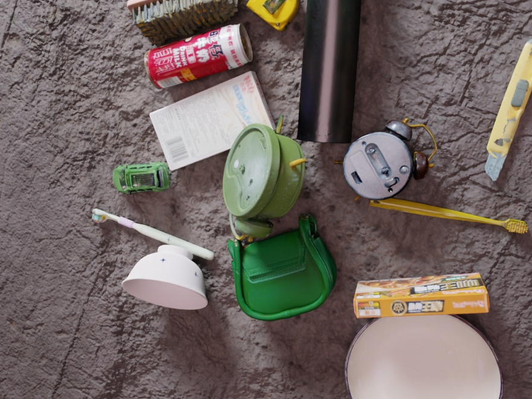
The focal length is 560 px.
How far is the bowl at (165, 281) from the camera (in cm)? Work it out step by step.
Edge pixels: (122, 282), (204, 282)
True size ≈ 11.3 cm
Size in pixels = 204 − 122 = 82 px
Depth = focal length × true size ÷ size in pixels = 560 × 11.3 ÷ 82 = 77.2 cm
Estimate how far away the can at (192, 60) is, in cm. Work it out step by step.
Edge pixels: (147, 72), (250, 40)
True size ≈ 14.0 cm
Size in pixels = √((250 − 147)² + (72 − 40)²) = 108 px
Depth = focal length × true size ÷ size in pixels = 560 × 14.0 ÷ 108 = 72.6 cm
